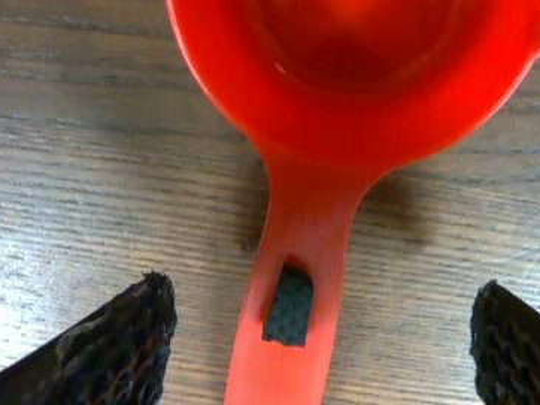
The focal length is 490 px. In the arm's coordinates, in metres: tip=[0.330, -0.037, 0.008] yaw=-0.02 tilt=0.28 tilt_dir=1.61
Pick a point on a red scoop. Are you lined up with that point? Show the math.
Red scoop: at (354, 2)
Where the gripper would land: (327, 308)
Gap right in the picture: about 0.004 m
Gap up in the picture: about 0.060 m
Picture right, in the arm's axes = (cos(yaw), sin(yaw)) = (cos(-0.02), sin(-0.02)) = (1.000, -0.020)
Picture up, in the arm's axes = (-sin(yaw), cos(yaw)) = (0.020, 1.000)
Move = gap right * picture right + gap up * picture up = 0.004 * (1.000, -0.020) + 0.060 * (0.020, 1.000) = (0.005, 0.060) m
Target = tip + move = (0.330, -0.037) + (0.005, 0.060) = (0.335, 0.023) m
Distance to move = sqrt(0.005^2 + 0.060^2) = 0.060 m
Lined up (within 0.02 m)? 0.060 >= 0.02, so no
